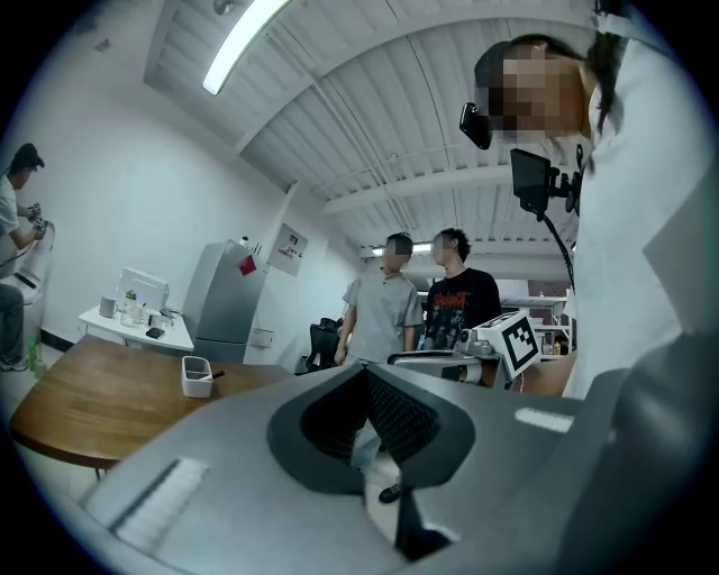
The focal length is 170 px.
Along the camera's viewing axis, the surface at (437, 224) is 9.0 feet out.
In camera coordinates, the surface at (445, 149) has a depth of 4.8 feet.
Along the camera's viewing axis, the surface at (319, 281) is 9.1 feet out.
